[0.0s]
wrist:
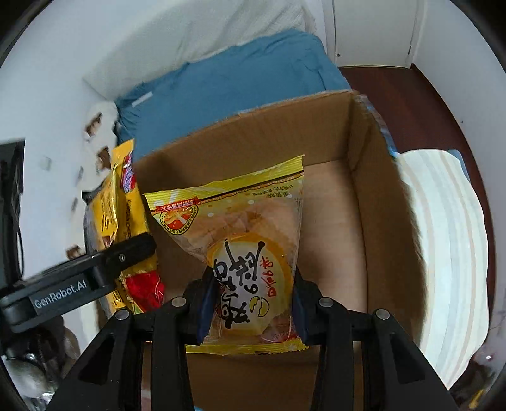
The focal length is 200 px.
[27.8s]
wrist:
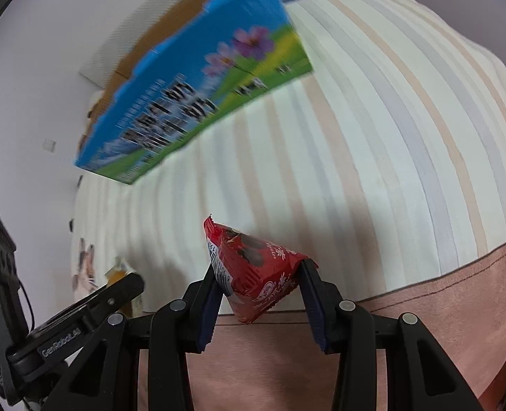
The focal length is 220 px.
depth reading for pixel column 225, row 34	13 cm
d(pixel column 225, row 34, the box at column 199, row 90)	7 cm
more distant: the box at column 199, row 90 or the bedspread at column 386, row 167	The box
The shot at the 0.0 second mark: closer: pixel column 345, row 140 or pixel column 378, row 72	Pixel column 345, row 140
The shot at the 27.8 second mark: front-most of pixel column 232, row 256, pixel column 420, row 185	Pixel column 232, row 256
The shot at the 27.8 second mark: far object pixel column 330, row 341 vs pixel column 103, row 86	Pixel column 103, row 86
